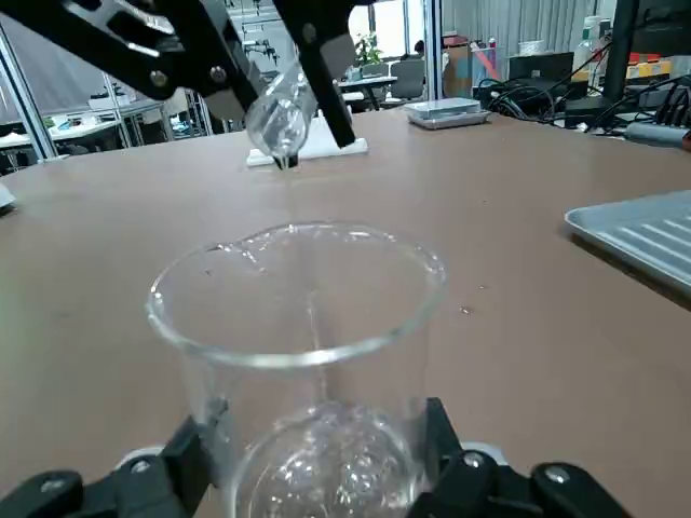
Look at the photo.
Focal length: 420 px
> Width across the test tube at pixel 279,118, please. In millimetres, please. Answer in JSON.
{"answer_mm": 26}
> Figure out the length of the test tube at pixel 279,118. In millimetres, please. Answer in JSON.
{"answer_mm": 39}
